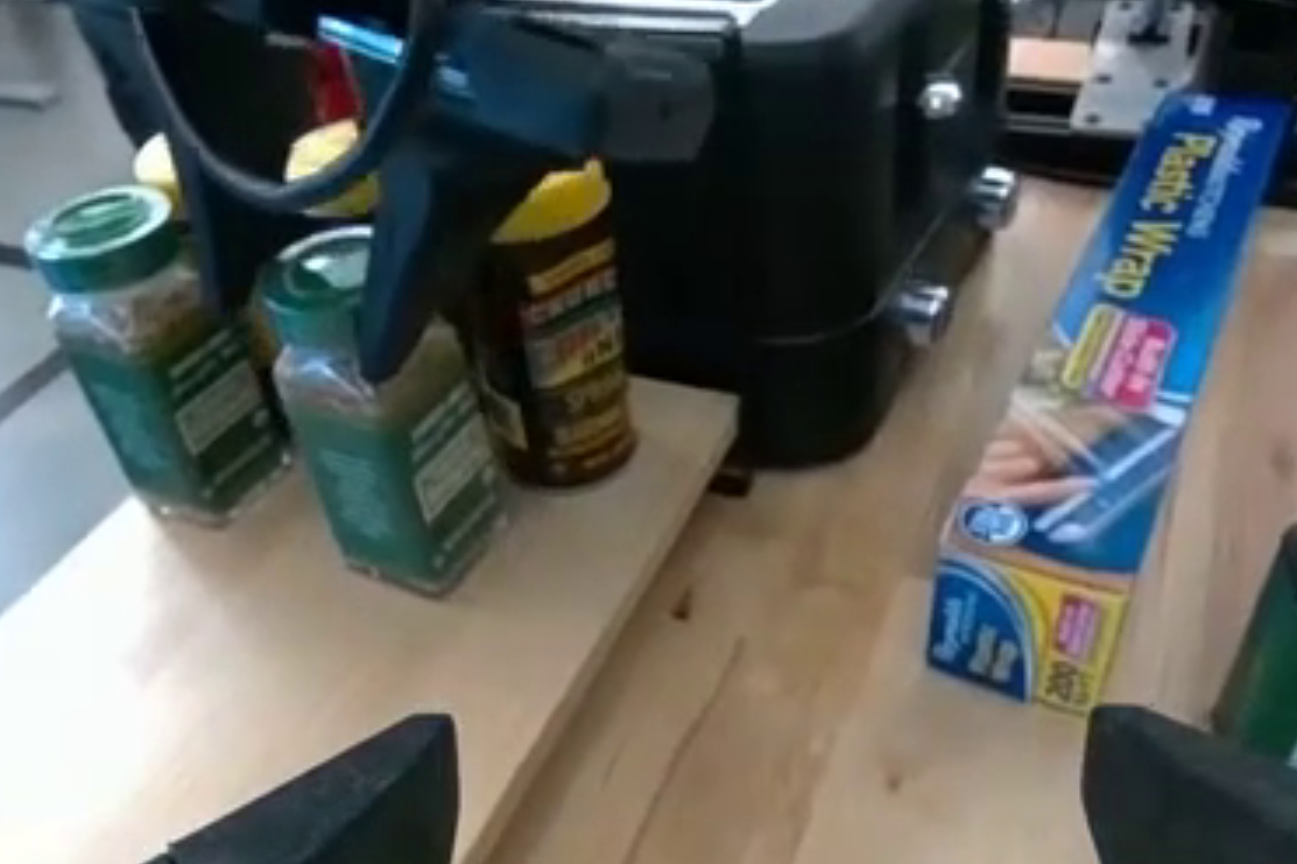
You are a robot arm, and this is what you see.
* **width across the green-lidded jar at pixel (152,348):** 2.0 inches
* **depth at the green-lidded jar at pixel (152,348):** 13.9 inches
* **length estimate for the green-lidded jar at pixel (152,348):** 4.4 inches
